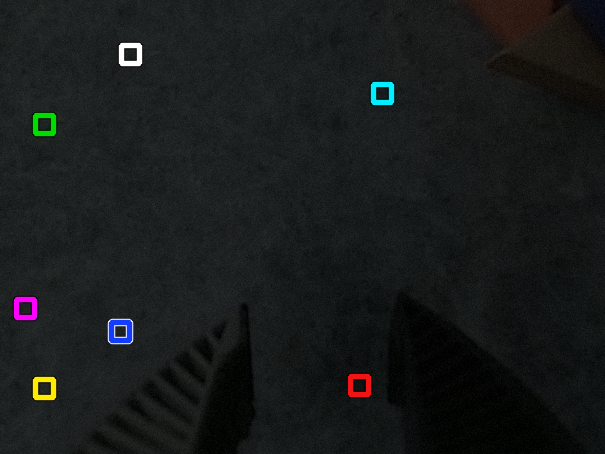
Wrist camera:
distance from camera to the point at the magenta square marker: 15.3 cm.
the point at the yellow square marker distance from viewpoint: 15.2 cm.
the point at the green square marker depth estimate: 15.7 cm.
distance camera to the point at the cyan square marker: 15.1 cm.
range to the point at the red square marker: 14.6 cm.
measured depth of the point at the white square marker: 15.7 cm.
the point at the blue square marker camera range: 15.2 cm.
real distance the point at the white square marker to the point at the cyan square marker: 5.4 cm.
